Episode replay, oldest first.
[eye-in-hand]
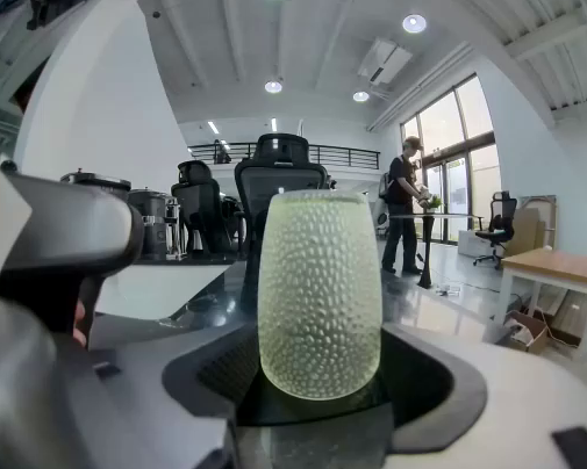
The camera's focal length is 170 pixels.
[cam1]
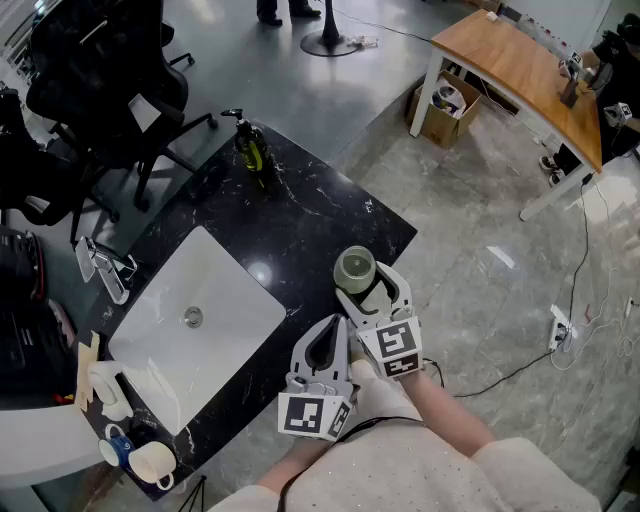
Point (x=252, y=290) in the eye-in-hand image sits 9.6 inches from the camera.
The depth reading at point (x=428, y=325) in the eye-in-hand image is 4.9 inches.
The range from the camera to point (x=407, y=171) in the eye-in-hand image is 61.8 inches.
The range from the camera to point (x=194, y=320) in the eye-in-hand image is 6.2 inches.
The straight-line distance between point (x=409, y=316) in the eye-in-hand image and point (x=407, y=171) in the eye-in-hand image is 76.4 inches.
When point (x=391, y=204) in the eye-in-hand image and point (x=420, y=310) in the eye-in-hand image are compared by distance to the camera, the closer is point (x=420, y=310) in the eye-in-hand image.
